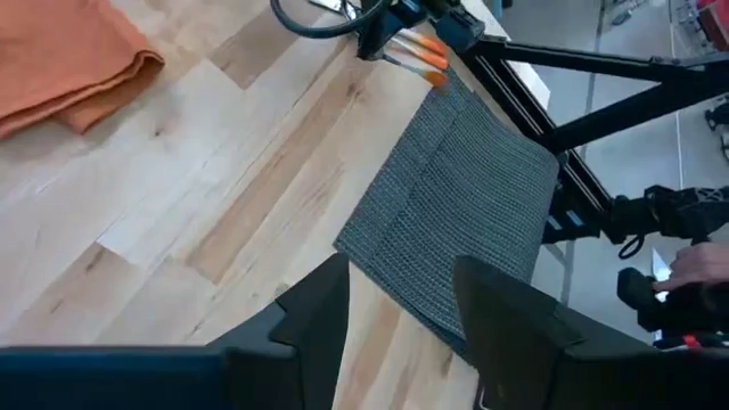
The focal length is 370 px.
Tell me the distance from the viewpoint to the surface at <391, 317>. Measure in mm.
Approximately 387 millimeters.
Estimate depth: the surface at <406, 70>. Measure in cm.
50.2 centimeters, roughly.
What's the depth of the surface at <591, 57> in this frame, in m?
0.516 meters, roughly.
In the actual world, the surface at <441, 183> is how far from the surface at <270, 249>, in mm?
Looks like 248 millimeters.
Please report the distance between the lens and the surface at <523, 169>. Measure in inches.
22.1 inches.
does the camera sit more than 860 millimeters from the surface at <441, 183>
No
